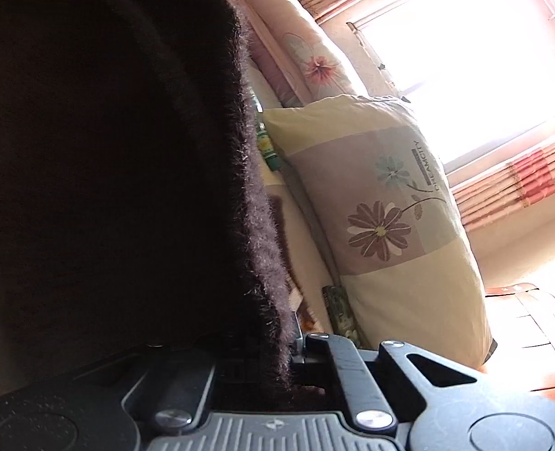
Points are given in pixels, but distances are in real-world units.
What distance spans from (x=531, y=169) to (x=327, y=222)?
7.080 ft

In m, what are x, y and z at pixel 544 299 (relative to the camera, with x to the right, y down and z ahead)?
(1.189, 0.312, 1.140)

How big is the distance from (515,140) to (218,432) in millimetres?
2713

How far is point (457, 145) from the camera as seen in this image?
2269mm

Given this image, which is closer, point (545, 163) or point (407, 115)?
point (407, 115)

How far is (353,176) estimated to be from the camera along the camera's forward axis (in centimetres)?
56.1

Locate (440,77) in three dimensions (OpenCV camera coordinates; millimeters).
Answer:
(1240, -1139, 2211)

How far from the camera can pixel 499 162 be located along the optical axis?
206.7 cm

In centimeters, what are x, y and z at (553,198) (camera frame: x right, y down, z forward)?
(204.0, -22.8, 189.7)

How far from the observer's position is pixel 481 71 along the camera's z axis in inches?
81.88

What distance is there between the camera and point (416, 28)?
2.191m

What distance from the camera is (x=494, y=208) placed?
2032 mm

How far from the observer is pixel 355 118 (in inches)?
23.51

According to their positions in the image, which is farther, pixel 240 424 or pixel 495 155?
pixel 495 155

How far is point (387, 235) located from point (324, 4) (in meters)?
2.306

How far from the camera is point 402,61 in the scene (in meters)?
2.291

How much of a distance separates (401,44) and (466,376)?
2.790 m

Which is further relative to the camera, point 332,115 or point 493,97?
point 493,97

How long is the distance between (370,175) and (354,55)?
7.104 feet

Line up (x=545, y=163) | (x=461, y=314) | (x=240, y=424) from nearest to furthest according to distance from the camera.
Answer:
(x=240, y=424)
(x=461, y=314)
(x=545, y=163)

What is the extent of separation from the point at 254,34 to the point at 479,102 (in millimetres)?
2092

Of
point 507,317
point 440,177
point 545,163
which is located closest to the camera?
point 440,177

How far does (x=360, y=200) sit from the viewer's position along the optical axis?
556 millimetres
